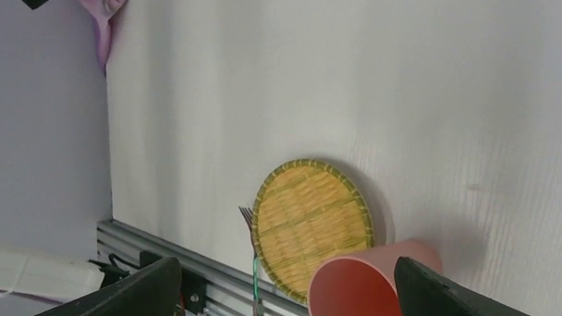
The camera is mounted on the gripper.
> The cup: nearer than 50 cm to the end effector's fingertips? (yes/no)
Yes.
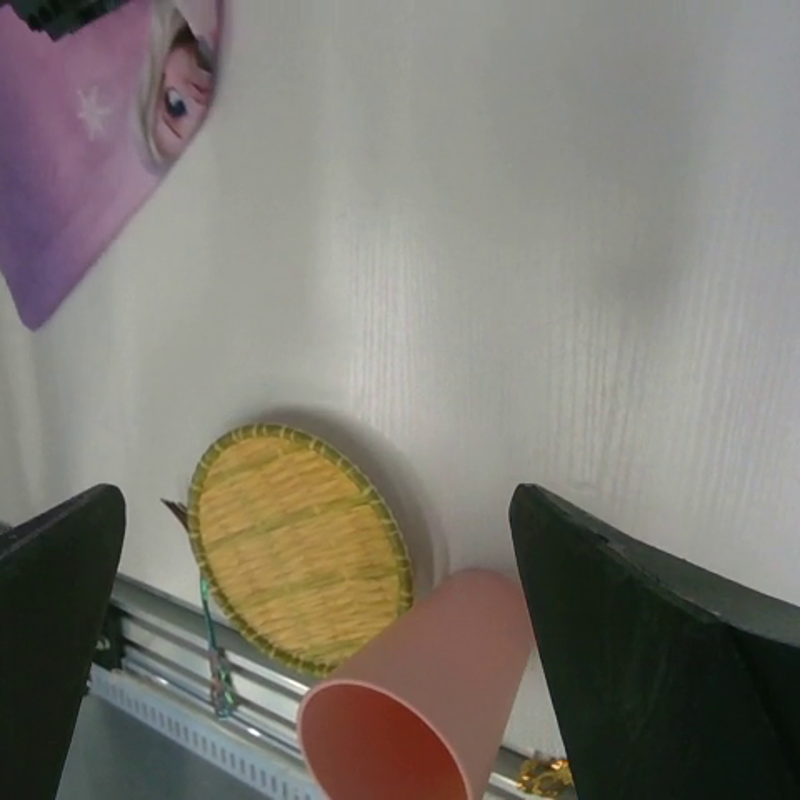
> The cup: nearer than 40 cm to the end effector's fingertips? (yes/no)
Yes.
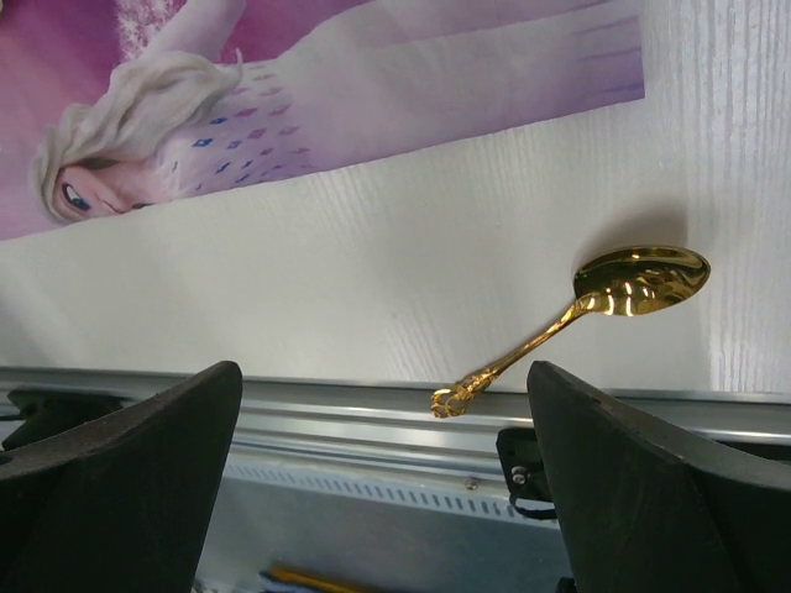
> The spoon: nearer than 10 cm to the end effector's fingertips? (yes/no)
No.
